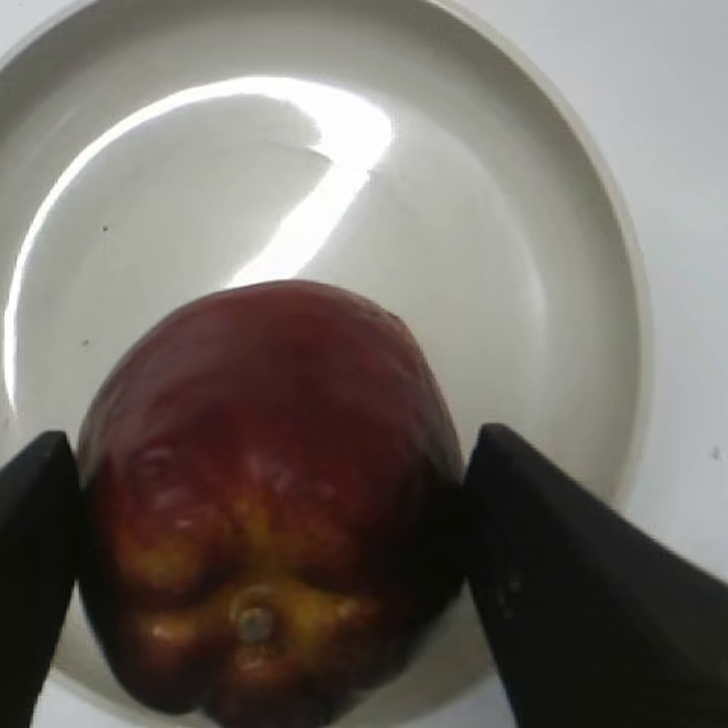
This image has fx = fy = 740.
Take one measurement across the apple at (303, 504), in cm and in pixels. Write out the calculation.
Physical size ≈ 5.7 cm
Edges: (85, 504), (461, 504)
Apparent size = 461 - 85 = 376 px
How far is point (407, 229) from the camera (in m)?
0.215
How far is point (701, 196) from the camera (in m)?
0.206
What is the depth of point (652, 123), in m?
0.210
